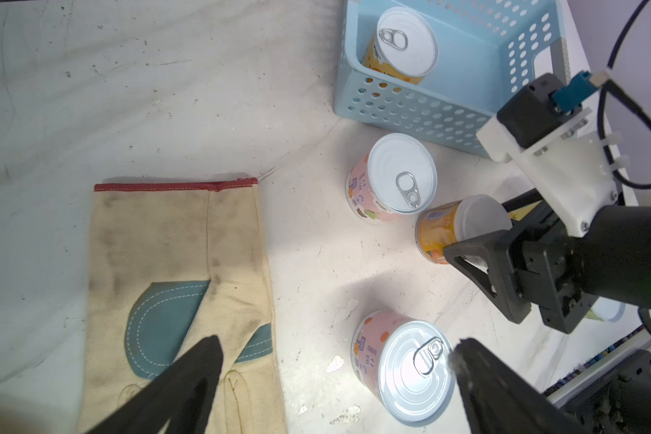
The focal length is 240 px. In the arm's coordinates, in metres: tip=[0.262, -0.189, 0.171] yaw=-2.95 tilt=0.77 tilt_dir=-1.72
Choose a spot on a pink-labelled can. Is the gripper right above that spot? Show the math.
Pink-labelled can: pixel (391, 179)
Going straight down, the gripper lands at: (292, 309)
Error right in the picture ≈ 0.080 m
Error up in the picture ≈ 0.111 m
Picture right, in the arm's axes = (cos(yaw), sin(yaw)) = (cos(-2.95), sin(-2.95)) = (-0.982, -0.190)
Picture up, in the arm's axes = (-sin(yaw), cos(yaw)) = (0.190, -0.982)
Move = error right × picture right + error up × picture up = 0.080 × (-0.982, -0.190) + 0.111 × (0.190, -0.982) = (-0.057, -0.124) m
New position = tip + move = (0.262, -0.189) + (-0.057, -0.124) = (0.205, -0.313) m
Distance to move = √((-0.057)² + (-0.124)²) = 0.136 m
Lined up (within 0.02 m)? 0.136 ≥ 0.02, so no
